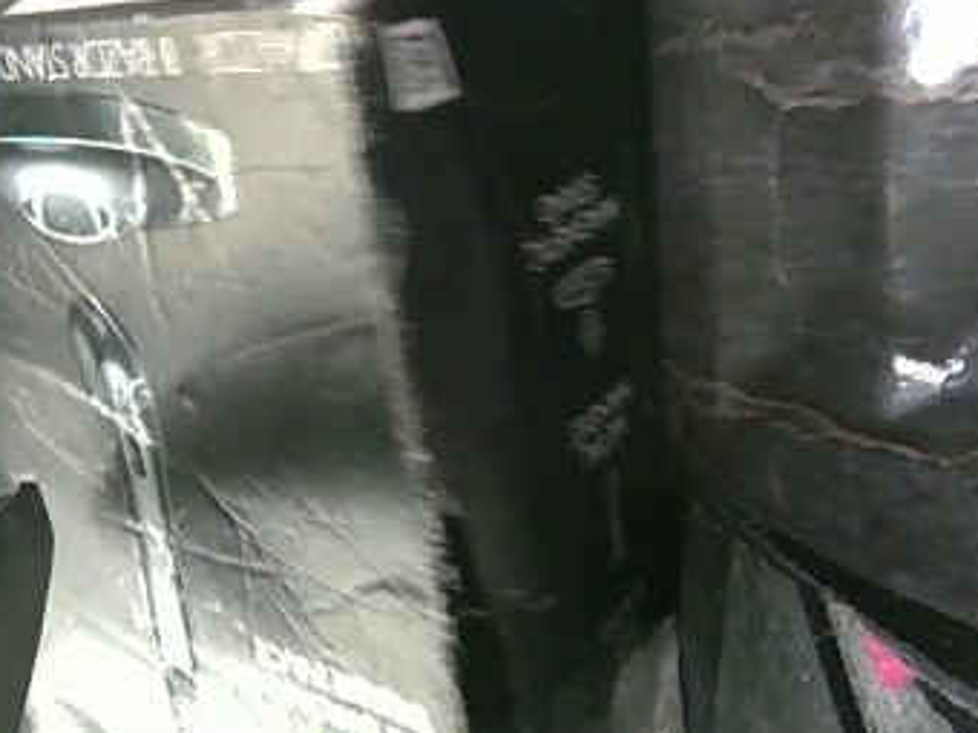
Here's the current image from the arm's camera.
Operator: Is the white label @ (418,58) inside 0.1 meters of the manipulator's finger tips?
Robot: yes
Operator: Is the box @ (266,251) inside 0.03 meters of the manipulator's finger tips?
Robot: no
